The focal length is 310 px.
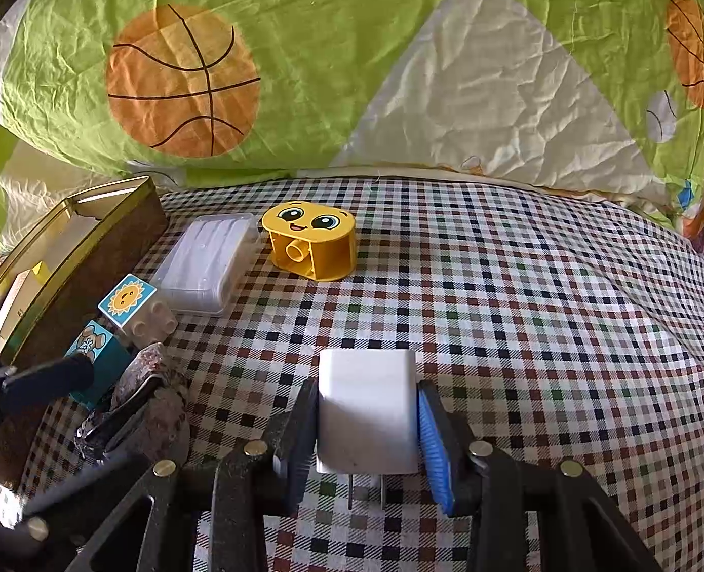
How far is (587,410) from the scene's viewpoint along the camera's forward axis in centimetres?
11.6

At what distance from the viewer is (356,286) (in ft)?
0.610

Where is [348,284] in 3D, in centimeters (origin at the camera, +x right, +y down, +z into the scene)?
(-0.2, -0.1, 18.7)

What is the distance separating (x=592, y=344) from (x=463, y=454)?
0.446 ft

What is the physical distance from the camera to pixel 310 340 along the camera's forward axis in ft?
0.520

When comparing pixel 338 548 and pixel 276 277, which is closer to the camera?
pixel 338 548

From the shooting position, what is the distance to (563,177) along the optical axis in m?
0.245

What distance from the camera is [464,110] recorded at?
217mm

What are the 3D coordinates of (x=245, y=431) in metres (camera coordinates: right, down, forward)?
(-0.048, 0.064, 0.123)

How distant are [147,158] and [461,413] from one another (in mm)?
327

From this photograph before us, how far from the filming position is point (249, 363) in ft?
0.489

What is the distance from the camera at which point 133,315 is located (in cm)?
13.6

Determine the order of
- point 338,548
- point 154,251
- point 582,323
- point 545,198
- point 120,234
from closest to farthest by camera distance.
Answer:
point 338,548 → point 582,323 → point 120,234 → point 154,251 → point 545,198

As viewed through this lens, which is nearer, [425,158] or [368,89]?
[368,89]

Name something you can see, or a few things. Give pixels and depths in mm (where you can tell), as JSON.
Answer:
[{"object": "white plug adapter", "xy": [367, 411], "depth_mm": 102}, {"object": "checked cloth", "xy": [539, 340], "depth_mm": 149}, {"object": "sun block", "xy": [131, 304], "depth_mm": 141}, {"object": "green basketball-print quilt", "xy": [362, 61], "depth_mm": 191}, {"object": "clear plastic case", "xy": [207, 264]}, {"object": "yellow smiley-face block", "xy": [311, 246], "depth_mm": 172}]

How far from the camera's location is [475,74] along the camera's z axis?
0.192 meters

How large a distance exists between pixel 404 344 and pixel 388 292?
39 mm

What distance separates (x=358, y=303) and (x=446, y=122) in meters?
0.173
